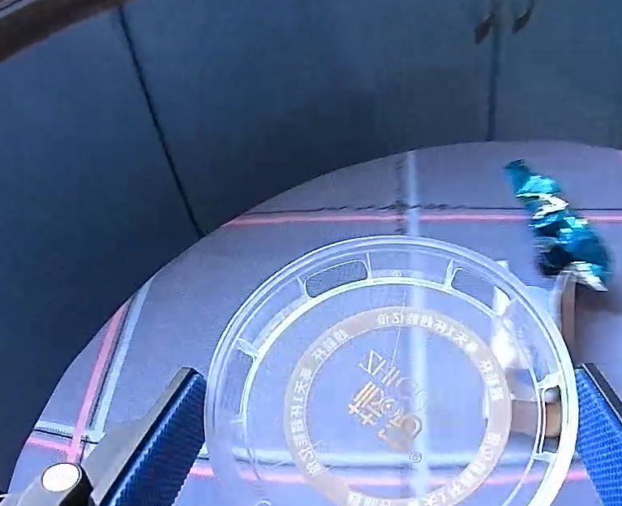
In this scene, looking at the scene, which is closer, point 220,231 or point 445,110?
point 220,231

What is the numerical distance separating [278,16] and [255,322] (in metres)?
0.302

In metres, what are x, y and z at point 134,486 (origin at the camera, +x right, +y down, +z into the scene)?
(-0.033, 0.041, 0.079)

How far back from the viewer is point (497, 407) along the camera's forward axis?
11.1cm

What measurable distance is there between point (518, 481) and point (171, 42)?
340mm

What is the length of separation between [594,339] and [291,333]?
0.173m

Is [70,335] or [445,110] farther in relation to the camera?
[445,110]

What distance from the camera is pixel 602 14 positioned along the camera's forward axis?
571 millimetres

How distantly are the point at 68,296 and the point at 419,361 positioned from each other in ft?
1.175

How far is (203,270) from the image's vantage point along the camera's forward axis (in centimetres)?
29.9

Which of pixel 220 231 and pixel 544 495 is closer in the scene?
pixel 544 495

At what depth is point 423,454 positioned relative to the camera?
0.364 feet

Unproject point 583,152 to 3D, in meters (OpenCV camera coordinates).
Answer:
(0.196, -0.074, 0.320)

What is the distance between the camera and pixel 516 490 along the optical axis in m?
0.099

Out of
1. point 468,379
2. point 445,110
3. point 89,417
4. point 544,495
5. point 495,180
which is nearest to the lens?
point 544,495

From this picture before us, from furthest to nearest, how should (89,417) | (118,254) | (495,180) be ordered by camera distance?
(118,254) → (495,180) → (89,417)

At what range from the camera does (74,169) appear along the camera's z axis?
33.9cm

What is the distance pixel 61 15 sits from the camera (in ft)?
0.896

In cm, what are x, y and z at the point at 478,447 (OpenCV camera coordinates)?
(3.9, 4.6, 10.8)

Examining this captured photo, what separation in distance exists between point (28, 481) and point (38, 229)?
0.197 meters

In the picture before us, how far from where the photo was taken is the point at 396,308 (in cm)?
12.9

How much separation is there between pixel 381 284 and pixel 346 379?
2.7 centimetres

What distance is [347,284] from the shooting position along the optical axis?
13.5 cm
